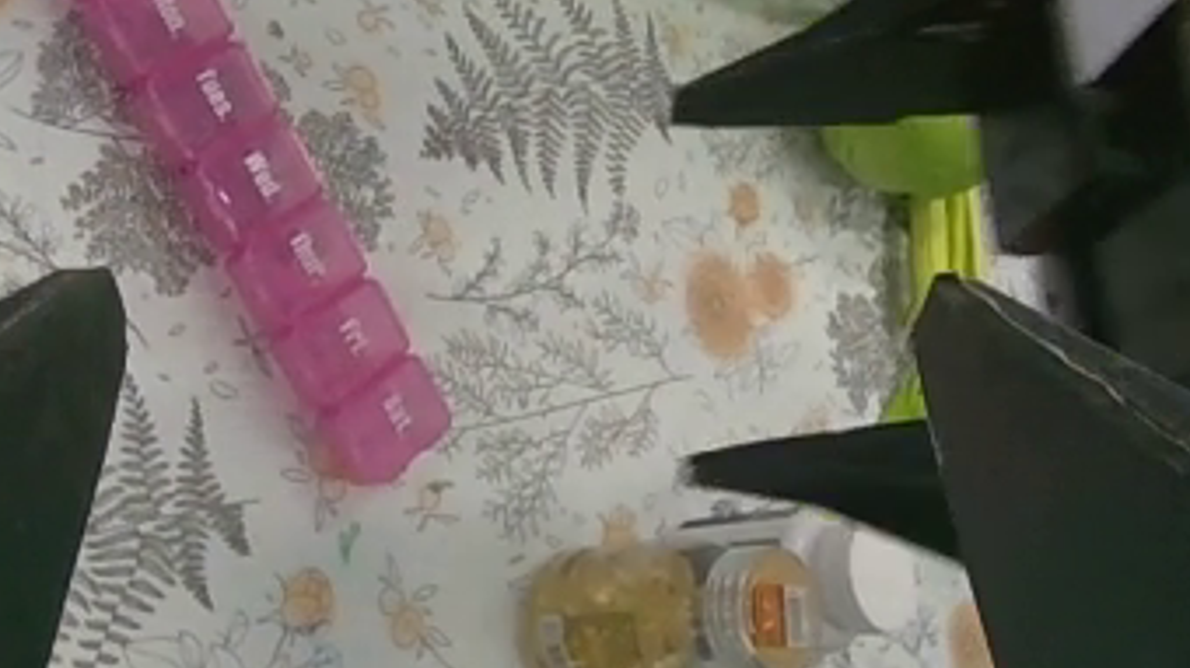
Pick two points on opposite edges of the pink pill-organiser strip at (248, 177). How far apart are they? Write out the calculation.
True size ≈ 4.1 cm
Edges: (188, 212), (304, 147)
Apparent size = √((304 − 188)² + (212 − 147)²) = 133 px
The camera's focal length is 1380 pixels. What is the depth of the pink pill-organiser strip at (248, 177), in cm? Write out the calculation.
Distance = focal length × true size / apparent size = 1380 × 4.1 / 133 = 42.5 cm
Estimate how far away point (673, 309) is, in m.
0.566
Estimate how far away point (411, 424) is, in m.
0.430
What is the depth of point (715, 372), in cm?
57.5
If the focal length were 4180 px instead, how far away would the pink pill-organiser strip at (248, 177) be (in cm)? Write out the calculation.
Distance = focal length × true size / apparent size = 4180 × 4.1 / 133 = 128.9 cm
